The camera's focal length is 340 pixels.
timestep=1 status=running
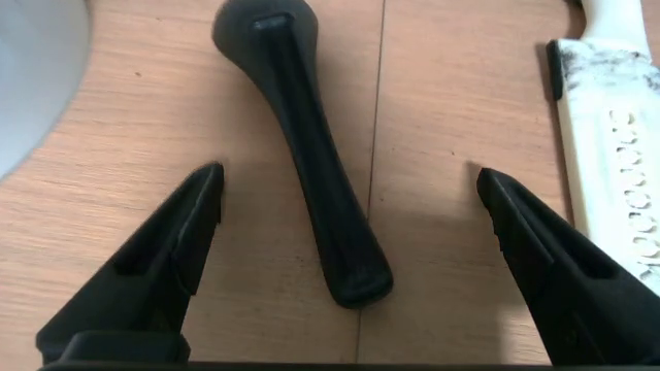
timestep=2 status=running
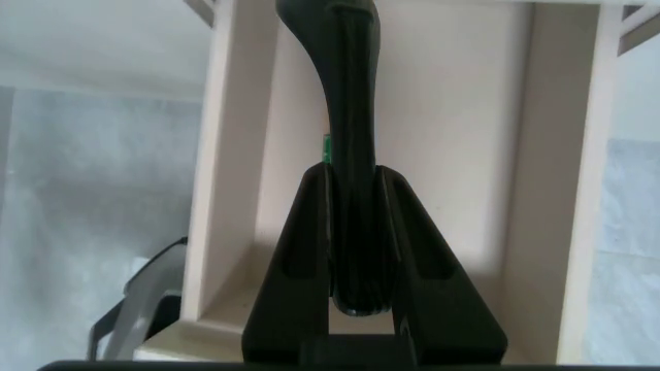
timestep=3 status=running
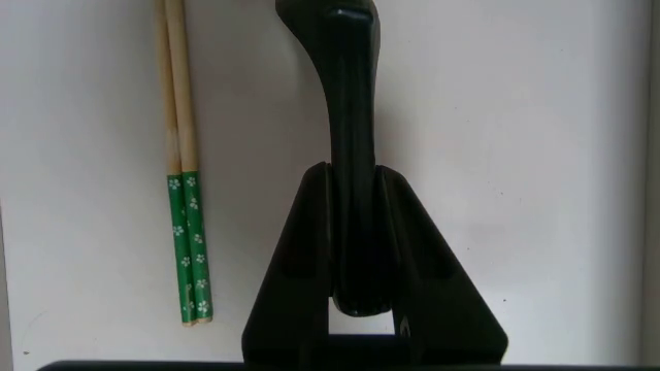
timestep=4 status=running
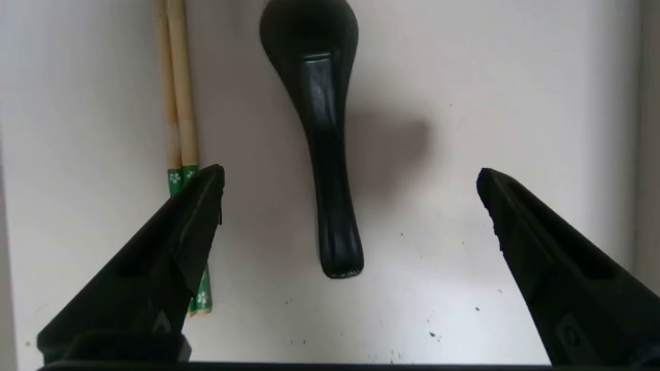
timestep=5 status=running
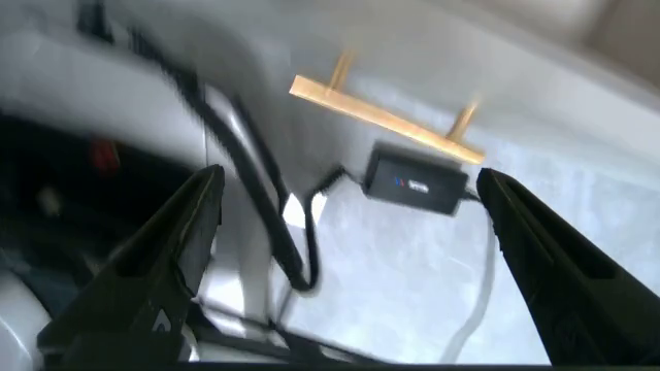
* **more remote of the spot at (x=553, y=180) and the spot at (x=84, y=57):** The spot at (x=553, y=180)
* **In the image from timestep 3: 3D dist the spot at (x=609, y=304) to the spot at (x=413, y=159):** 14.0 centimetres
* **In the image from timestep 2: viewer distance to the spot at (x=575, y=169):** 29.2 centimetres
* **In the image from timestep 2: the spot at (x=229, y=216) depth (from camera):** 37.5 centimetres
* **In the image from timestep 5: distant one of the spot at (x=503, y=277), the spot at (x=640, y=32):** The spot at (x=503, y=277)
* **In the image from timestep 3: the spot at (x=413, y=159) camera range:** 17.6 centimetres
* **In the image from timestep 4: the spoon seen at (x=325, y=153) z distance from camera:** 16.7 centimetres
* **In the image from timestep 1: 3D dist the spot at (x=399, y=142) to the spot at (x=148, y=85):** 11.5 centimetres
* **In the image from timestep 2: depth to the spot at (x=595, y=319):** 74.3 centimetres
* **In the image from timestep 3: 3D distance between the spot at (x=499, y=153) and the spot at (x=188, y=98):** 16.4 centimetres
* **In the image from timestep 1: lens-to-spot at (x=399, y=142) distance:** 14.7 centimetres
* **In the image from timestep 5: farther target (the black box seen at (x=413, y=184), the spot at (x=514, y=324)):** The spot at (x=514, y=324)
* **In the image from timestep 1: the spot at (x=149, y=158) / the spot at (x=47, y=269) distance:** 5.5 centimetres
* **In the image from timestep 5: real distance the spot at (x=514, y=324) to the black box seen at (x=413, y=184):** 52.2 centimetres
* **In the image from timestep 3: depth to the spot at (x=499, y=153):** 17.8 centimetres
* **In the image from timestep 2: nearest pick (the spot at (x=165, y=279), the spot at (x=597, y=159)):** The spot at (x=597, y=159)
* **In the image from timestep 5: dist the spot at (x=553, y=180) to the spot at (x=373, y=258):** 45.7 centimetres
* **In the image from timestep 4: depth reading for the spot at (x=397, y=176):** 18.1 centimetres
